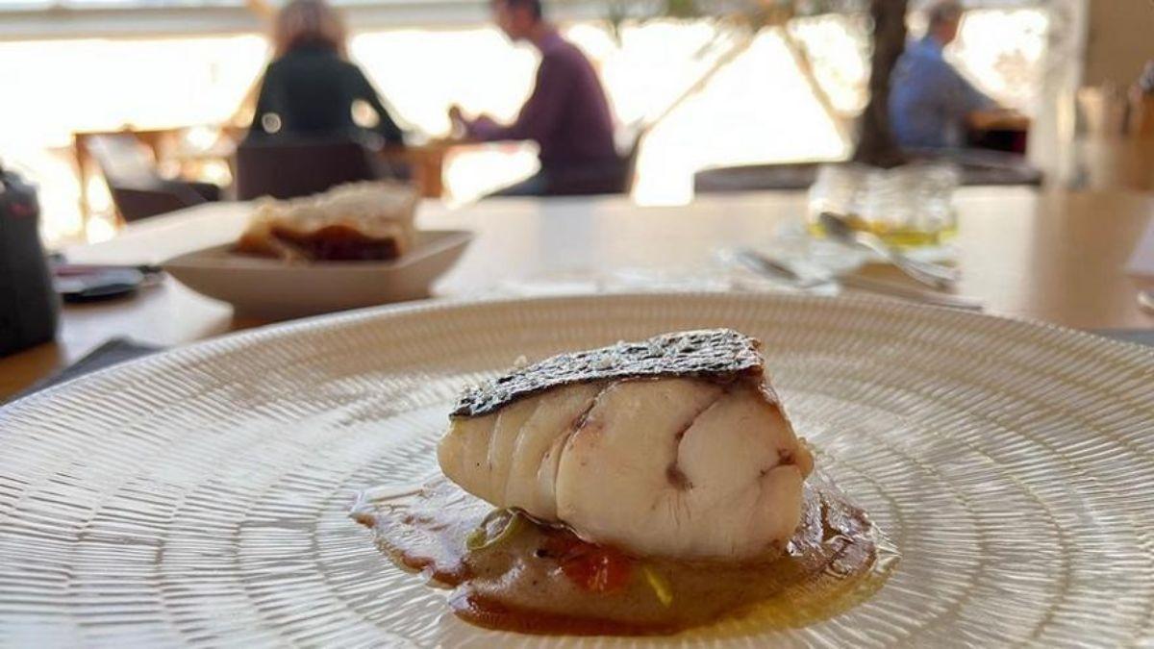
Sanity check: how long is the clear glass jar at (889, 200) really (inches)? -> 3.5
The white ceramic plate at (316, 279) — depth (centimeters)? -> 80.5
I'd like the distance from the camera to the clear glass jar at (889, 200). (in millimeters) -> 970
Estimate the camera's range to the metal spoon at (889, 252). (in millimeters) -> 892
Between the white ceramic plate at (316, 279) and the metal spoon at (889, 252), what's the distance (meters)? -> 0.329
